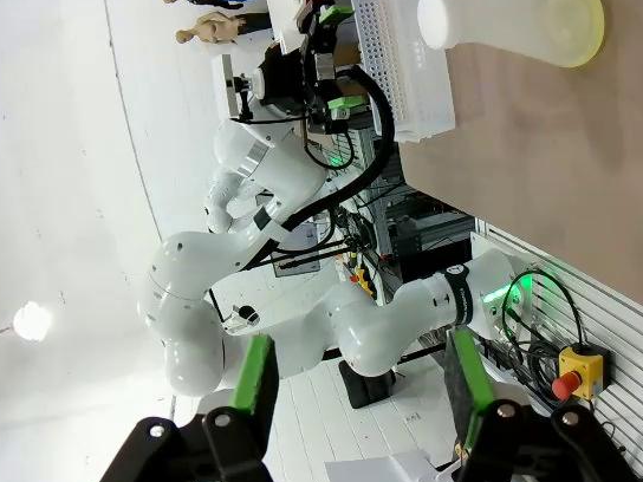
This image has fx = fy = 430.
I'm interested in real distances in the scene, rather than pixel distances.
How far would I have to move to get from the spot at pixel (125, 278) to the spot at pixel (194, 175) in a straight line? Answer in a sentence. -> The real-world distance between the spot at pixel (125, 278) and the spot at pixel (194, 175) is approximately 1.38 metres.
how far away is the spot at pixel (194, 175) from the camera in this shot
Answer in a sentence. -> Along the camera's viewing axis, the spot at pixel (194, 175) is 4.37 metres out.
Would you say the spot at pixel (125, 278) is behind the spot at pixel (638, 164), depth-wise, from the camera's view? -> Yep
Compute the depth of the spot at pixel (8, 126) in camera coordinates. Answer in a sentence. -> The scene depth at the spot at pixel (8, 126) is 3.57 metres.
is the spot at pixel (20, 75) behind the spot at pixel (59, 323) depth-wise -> Nope
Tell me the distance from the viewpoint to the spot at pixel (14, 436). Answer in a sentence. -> The depth of the spot at pixel (14, 436) is 3.07 metres.
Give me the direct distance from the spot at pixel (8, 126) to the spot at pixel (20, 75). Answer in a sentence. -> In the real scene, the spot at pixel (8, 126) and the spot at pixel (20, 75) are separated by 0.56 metres, point to point.
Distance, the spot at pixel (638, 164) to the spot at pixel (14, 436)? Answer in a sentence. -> From the spot at pixel (638, 164) to the spot at pixel (14, 436) it is 4.70 metres.
